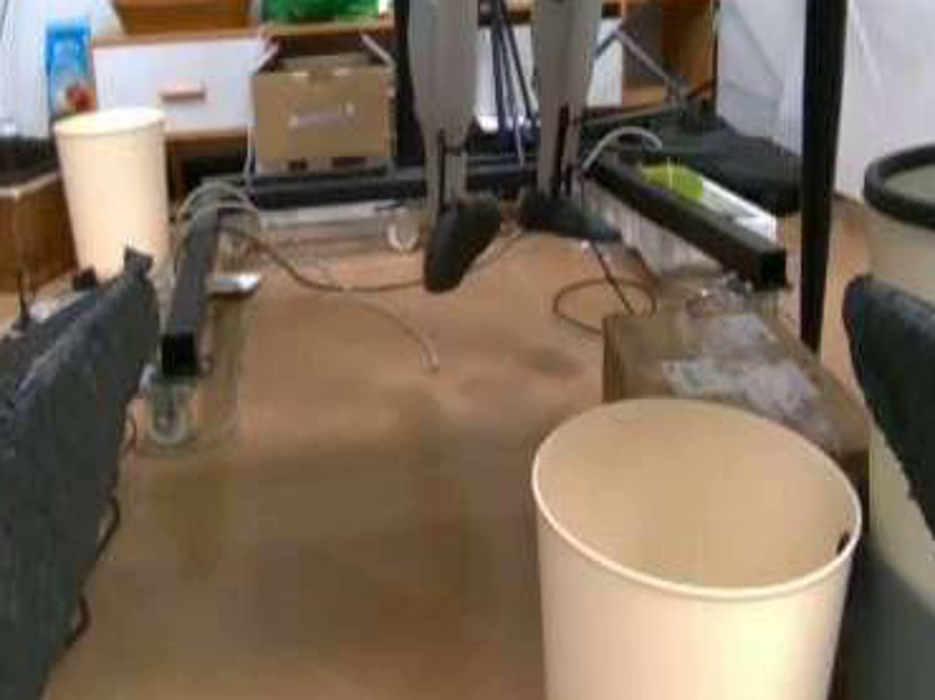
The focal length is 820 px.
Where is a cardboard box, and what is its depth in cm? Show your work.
Pixel: (322, 107)
Edges: (256, 114), (390, 106)
Apparent size = sqrt((390 - 256)**2 + (114 - 106)**2) = 134 px
Physical size ~ 34.1 cm
Depth = focal length * physical size / apparent size = 820 * 34.1 / 134 = 208.7 cm
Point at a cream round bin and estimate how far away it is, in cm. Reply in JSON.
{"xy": [698, 529], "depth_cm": 68.2}
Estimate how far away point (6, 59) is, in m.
2.438
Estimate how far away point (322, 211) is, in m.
1.919
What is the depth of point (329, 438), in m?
1.252
